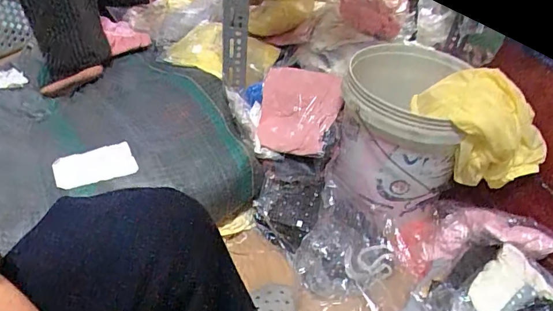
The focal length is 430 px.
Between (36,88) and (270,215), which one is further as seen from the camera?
(36,88)

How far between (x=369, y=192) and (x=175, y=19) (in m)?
0.806

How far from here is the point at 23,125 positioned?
3.449 feet

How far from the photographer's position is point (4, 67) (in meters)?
1.214

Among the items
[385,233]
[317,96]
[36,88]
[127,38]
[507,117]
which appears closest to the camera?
[507,117]

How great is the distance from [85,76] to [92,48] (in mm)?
75

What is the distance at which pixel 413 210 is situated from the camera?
3.159 ft

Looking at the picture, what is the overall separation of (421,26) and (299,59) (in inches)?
39.85

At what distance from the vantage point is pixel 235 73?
1.126 meters

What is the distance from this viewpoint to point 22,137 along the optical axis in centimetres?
101.6

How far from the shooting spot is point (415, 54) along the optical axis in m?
0.983

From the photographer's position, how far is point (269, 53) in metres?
1.165

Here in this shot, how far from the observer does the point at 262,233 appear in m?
0.965

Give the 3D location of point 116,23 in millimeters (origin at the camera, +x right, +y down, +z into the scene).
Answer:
(-492, -407, 1339)

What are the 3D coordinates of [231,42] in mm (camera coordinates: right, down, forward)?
(-111, -276, 1064)

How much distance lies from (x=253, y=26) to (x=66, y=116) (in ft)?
1.830

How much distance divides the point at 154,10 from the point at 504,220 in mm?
1227

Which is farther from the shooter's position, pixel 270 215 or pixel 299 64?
pixel 299 64

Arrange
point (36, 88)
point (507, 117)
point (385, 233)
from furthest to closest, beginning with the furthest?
point (36, 88) → point (385, 233) → point (507, 117)

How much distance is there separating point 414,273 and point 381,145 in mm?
286

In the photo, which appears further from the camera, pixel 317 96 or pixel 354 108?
pixel 317 96

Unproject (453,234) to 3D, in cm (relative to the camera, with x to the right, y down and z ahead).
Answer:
(38.0, 16.9, 93.3)

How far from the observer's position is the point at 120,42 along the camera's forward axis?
132.3 centimetres
